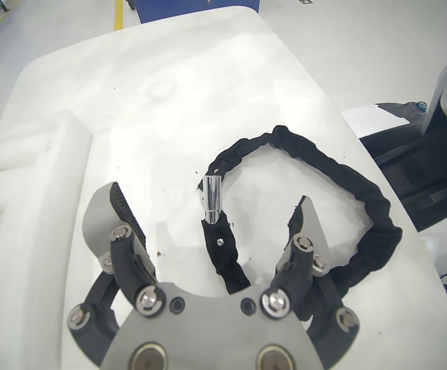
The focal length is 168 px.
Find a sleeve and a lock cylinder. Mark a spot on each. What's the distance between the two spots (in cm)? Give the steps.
Sleeve: pixel (350, 182), depth ≈ 17.7 cm
Lock cylinder: pixel (211, 202), depth ≈ 16.3 cm
Difference across the image ≈ 15.3 cm
Depth difference = 17.7 - 16.3 = 1.4 cm
Total distance = √(difference across the image² + depth difference²) = √(15.3² + 1.4²) = 15.4 cm
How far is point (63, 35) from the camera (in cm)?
166.5
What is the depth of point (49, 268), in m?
0.16
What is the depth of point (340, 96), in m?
1.15
